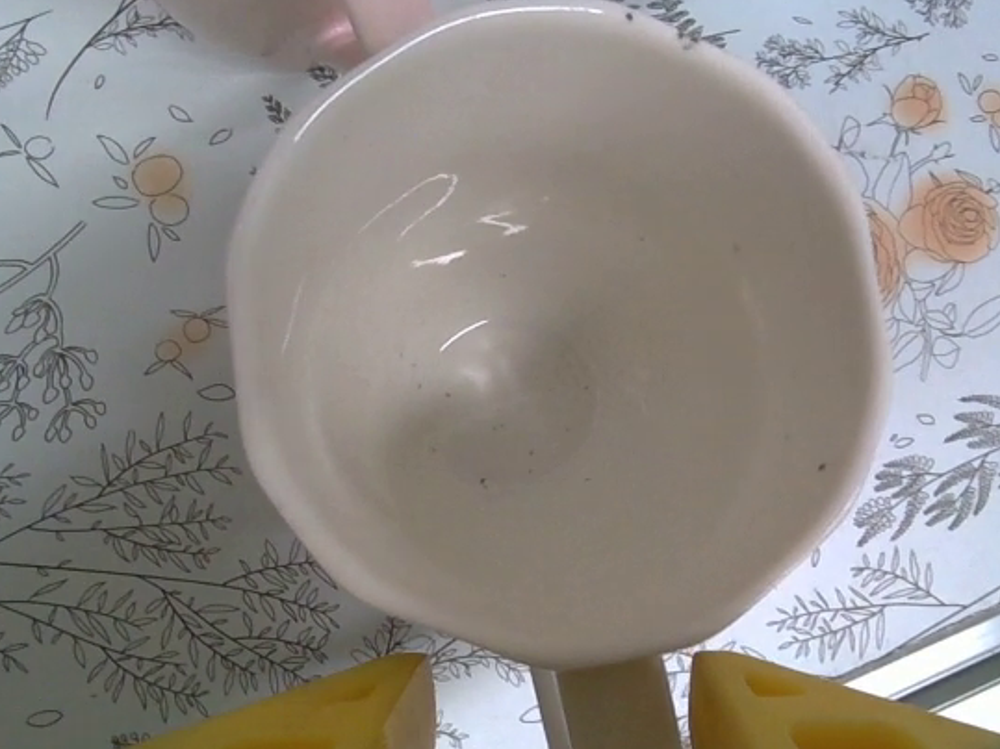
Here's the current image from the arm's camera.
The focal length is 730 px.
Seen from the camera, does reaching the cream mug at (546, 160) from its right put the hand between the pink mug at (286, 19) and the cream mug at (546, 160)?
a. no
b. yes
a
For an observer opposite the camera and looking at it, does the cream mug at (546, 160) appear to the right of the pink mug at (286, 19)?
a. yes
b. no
b
